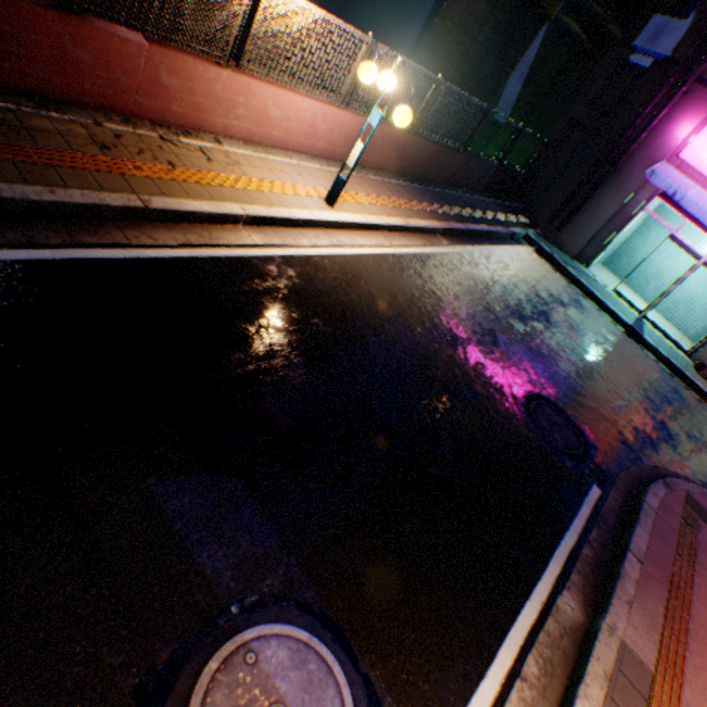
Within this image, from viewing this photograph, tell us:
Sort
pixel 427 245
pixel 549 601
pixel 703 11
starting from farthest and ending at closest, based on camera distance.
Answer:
pixel 703 11, pixel 427 245, pixel 549 601

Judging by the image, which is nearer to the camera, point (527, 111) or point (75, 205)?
point (75, 205)

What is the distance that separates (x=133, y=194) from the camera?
5533 mm

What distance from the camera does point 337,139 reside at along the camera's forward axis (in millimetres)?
9483

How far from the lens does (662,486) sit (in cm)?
712

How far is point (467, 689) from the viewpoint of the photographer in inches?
137

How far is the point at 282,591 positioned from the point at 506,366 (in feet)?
18.4

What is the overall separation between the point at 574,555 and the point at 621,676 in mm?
1338

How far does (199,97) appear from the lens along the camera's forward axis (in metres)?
7.10

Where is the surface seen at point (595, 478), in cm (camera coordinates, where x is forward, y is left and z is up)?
(671, -355, -182)

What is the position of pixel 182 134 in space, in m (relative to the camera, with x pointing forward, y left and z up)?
(7.22, 2.46, 3.19)

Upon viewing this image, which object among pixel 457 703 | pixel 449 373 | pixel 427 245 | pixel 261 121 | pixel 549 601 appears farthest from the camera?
pixel 427 245

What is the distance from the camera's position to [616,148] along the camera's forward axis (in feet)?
47.7

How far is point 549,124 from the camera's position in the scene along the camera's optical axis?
133 feet

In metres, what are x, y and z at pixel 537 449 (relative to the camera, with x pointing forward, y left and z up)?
(6.45, -2.58, -1.34)

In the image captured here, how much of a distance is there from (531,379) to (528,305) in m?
3.33

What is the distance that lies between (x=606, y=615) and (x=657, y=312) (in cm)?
1631

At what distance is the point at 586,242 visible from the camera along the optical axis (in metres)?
15.5

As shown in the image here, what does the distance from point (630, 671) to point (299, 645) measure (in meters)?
3.16

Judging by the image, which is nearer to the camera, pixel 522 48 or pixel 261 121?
pixel 261 121

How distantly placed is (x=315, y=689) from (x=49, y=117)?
6477 mm

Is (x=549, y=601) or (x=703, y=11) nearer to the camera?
(x=549, y=601)

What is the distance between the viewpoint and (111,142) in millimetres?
6088
